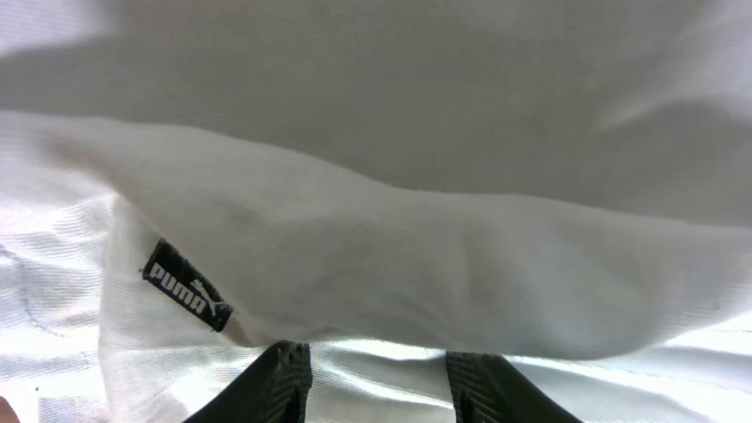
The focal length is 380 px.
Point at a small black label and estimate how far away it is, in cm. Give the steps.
Location: (170, 274)
Edges: (151, 257), (229, 314)
Apparent size = sqrt((229 - 151)**2 + (314 - 257)**2) = 97 px
Actual size ~ 2.5 cm
Depth = focal length * actual size / apparent size = 380 * 2.5 / 97 = 9.8 cm
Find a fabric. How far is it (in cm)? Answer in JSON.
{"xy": [491, 205], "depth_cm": 9.1}
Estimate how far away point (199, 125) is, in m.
0.09
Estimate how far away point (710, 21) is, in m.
0.07
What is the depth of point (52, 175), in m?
0.09
